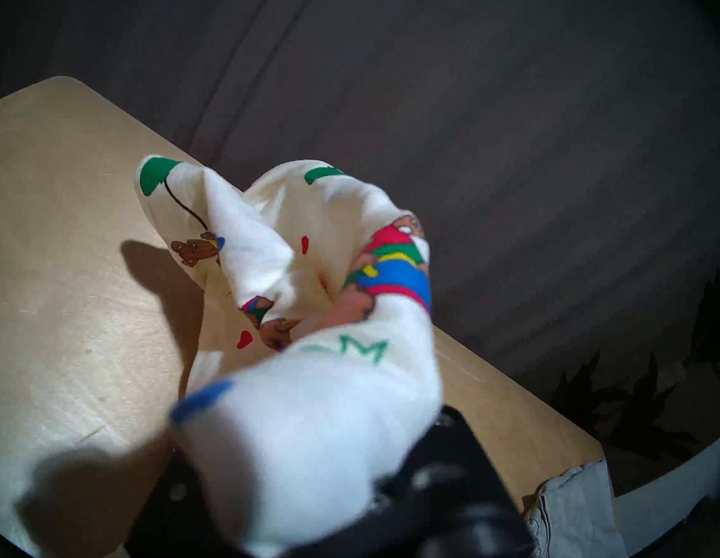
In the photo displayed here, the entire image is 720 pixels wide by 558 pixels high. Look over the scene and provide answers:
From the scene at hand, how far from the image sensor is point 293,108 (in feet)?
2.23

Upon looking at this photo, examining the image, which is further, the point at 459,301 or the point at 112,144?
the point at 459,301

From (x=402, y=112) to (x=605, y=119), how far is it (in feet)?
1.64

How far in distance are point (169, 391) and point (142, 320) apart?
45 mm

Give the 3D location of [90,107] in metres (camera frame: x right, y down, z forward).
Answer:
(-0.239, -0.153, 0.213)

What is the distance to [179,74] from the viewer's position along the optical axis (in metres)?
0.61

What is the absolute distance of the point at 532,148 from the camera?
2.320 feet

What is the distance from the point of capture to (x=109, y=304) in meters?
0.16

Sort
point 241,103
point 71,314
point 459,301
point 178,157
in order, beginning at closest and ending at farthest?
1. point 71,314
2. point 178,157
3. point 241,103
4. point 459,301

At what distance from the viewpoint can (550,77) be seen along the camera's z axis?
597mm

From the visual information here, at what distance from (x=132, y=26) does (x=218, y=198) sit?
0.81 meters

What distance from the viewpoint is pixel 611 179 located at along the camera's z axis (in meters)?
0.74

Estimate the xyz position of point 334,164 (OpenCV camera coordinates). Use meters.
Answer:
(-0.063, -0.295, 0.767)

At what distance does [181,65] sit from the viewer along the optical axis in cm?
59.5

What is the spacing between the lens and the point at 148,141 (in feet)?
0.80

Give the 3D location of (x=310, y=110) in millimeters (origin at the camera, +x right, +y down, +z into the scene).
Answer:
(-112, -397, 681)

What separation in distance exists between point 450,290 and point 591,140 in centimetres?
57.8

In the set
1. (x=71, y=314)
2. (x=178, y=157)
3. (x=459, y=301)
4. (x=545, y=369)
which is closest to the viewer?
(x=71, y=314)

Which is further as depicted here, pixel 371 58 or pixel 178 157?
pixel 371 58

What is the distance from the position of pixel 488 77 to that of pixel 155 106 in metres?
0.79

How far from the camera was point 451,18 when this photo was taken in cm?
54.2

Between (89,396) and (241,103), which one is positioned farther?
(241,103)

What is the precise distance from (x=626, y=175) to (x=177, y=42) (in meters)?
1.17
